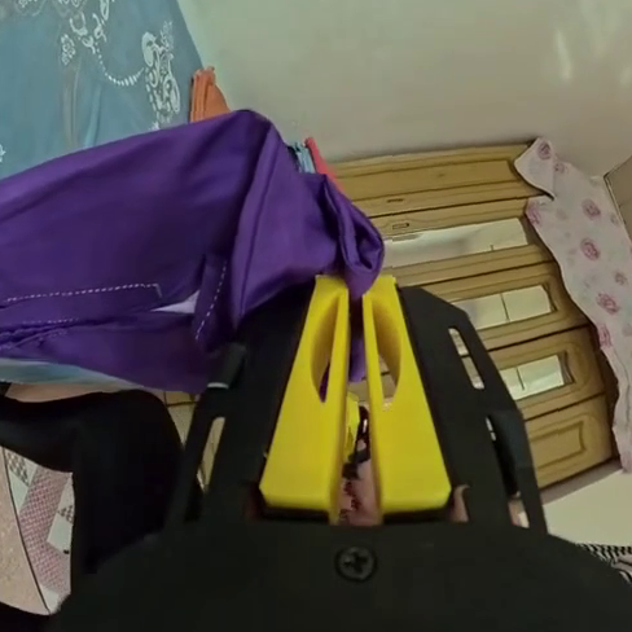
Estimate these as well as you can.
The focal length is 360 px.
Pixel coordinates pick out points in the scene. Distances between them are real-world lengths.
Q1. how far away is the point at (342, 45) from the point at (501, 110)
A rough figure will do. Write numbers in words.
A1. Four feet.

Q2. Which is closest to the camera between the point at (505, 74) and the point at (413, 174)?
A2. The point at (505, 74).

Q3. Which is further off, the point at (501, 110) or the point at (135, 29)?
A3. The point at (501, 110).

